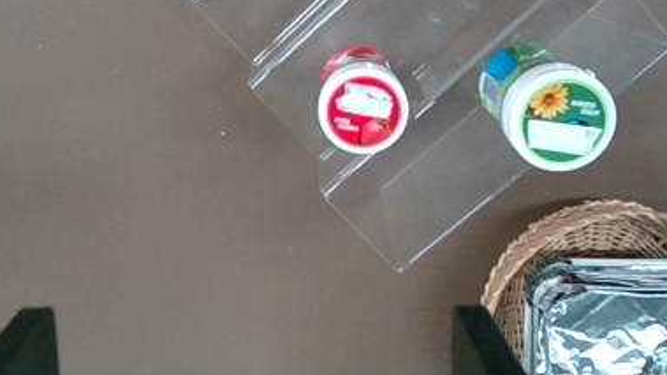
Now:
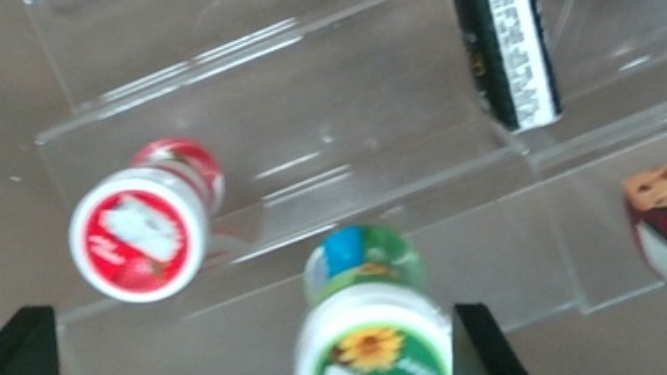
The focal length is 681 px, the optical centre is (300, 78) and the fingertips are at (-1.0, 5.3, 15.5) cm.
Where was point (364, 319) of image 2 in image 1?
[539, 85]
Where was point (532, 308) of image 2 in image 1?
[642, 63]
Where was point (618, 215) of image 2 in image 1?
out of view
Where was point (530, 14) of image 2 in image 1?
out of view
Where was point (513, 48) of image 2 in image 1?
out of view
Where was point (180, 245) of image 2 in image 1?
[393, 103]
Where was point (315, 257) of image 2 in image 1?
[482, 80]
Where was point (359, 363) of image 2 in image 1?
[547, 112]
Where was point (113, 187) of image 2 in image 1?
[335, 82]
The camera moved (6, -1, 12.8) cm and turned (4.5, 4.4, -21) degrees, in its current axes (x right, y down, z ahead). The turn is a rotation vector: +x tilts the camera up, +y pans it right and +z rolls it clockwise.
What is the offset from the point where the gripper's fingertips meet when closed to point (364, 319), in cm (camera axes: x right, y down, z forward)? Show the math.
Same point in image 1: (539, 85)
Lens distortion: small
Without the rotation = (539, 85) rotated by (-4.5, -4.4, 21) degrees = (457, 212)
Parallax in y = 212 − 319 = -107 px
Pixels from centre = 212 − 78 = 134 px
Depth = (focal length × move down − pixels from centre × move ahead) ÷ parallax = (681 × (-1) − 134 × 12.8) ÷ (-107) = (-681 − 1715.2) ÷ (-107) = -2396.2 ÷ (-107) = 22.4 cm
Right of the camera = (x − centre x) × depth ÷ focal length = (364 − 300) × 22.4 ÷ 681 = 2.1 cm
Down from the camera = (y − centre y) × depth ÷ focal length = (319 − 78) × 22.4 ÷ 681 = 7.9 cm
From the fingertips = (right, down, depth) − fingertips = (2.1, 7.9, 22.4) − (-1.0, 5.3, 15.5) = (3.1, 2.6, 6.9) cm
Between the fingers? no
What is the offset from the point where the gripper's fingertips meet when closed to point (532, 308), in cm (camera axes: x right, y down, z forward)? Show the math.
Same point in image 1: (642, 63)
Lens distortion: small
Without the rotation = (642, 63) rotated by (-4.5, -4.4, 21) degrees = (556, 226)
Parallax in y = 226 − 308 = -82 px
Pixels from centre = 226 − 78 = 148 px
Depth = (focal length × move down − pixels from centre × move ahead) ÷ parallax = (681 × (-1) − 148 × 12.8) ÷ (-82) = (-681 − 1894.4) ÷ (-82) = -2575.4 ÷ (-82) = 31.4 cm
Right of the camera = (x − centre x) × depth ÷ focal length = (532 − 300) × 31.4 ÷ 681 = 10.7 cm
Down from the camera = (y − centre y) × depth ÷ focal length = (308 − 78) × 31.4 ÷ 681 = 10.6 cm
From the fingertips = (right, down, depth) − fingertips = (10.7, 10.6, 31.4) − (-1.0, 5.3, 15.5) = (11.7, 5.3, 15.9) cm
Between the fingers? no
